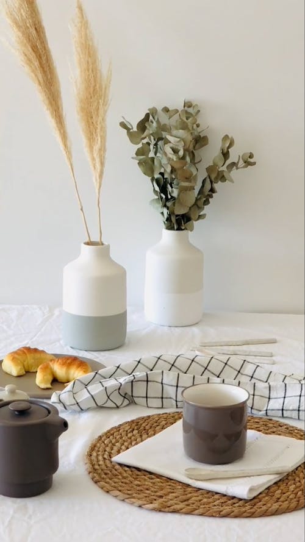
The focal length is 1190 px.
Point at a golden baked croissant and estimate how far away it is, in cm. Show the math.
Location: (61, 370)
Opposite edges: (36, 377), (88, 364)
Span in the image = sqrt((88 - 36)**2 + (377 - 364)**2) = 54 px
True span ~ 8.3 cm
Depth = focal length * true span / span in the image = 1190 * 8.3 / 54 = 182.9 cm
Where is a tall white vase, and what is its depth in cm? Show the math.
Location: (94, 300)
Opposite edges: (94, 242), (95, 350)
Span in the image = sqrt((95 - 94)**2 + (350 - 242)**2) = 108 px
True span ~ 18.3 cm
Depth = focal length * true span / span in the image = 1190 * 18.3 / 108 = 201.6 cm
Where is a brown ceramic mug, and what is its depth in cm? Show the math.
Location: (215, 422)
Opposite edges: (215, 384), (215, 464)
Span in the image = 464 - 384 = 80 px
True span ~ 10.2 cm
Depth = focal length * true span / span in the image = 1190 * 10.2 / 80 = 151.7 cm
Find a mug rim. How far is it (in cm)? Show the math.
Location: (215, 405)
Opposite edges: (181, 395), (249, 397)
Span in the image = sqrt((249 - 181)**2 + (397 - 395)**2) = 68 px
True span ~ 8.6 cm
Depth = focal length * true span / span in the image = 1190 * 8.6 / 68 = 150.5 cm
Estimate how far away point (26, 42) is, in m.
2.010
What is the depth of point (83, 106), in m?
2.043
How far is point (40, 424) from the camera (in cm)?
144.2
